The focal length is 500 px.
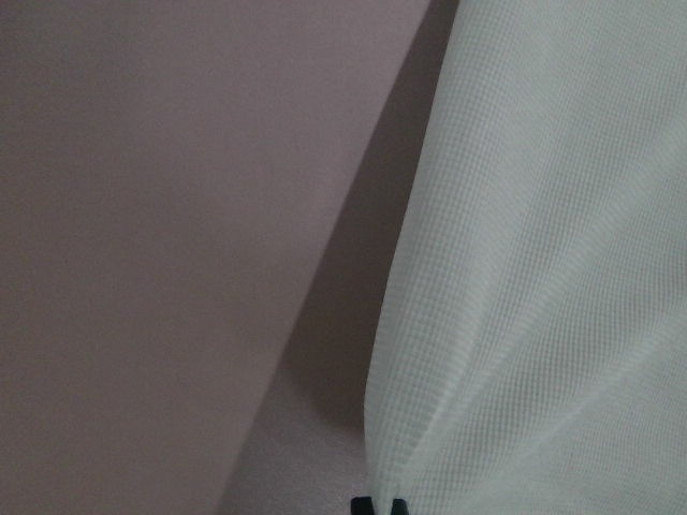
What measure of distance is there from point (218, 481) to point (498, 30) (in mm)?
200

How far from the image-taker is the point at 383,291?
199mm

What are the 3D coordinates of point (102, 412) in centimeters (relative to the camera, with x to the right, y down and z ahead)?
(-8.6, 5.4, 17.8)

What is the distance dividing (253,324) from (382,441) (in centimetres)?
6.6

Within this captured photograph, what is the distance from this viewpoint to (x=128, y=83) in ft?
0.59

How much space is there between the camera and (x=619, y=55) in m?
0.22

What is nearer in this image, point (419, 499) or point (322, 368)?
point (419, 499)

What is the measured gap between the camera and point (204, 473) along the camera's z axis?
0.18m

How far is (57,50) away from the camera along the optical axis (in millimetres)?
175

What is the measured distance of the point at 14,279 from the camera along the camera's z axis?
0.565ft

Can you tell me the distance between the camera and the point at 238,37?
188mm

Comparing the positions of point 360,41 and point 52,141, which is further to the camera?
point 360,41

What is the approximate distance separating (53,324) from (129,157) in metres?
0.07

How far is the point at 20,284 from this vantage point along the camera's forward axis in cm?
17.2

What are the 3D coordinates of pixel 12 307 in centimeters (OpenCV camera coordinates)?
(-11.5, 1.6, 17.2)

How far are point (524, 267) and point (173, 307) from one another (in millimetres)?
132

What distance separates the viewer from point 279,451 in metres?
0.19

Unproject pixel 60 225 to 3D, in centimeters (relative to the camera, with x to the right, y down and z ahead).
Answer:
(-10.0, -1.2, 17.5)

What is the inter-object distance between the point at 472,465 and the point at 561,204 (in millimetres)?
106
